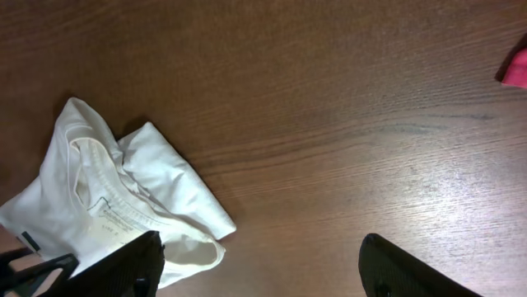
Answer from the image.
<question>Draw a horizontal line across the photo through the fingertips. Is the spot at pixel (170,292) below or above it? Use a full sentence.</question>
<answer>The spot at pixel (170,292) appears below the fingertips in the photo.</answer>
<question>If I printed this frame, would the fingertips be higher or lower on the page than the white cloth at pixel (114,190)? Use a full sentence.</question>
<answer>In the frame, the fingertips appear lower than the white cloth at pixel (114,190).</answer>
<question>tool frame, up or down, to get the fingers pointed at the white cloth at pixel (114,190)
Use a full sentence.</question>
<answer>In the gripper's frame, pointing straight at the white cloth at pixel (114,190) requires the gripper to move down.</answer>
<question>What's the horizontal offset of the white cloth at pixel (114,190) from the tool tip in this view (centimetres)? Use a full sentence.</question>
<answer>For the fingers to line up with the white cloth at pixel (114,190), the hand should shift 15.0 cm left.</answer>
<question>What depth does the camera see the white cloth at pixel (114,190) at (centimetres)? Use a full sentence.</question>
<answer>The camera sees the white cloth at pixel (114,190) at a depth of 26.9 cm.</answer>
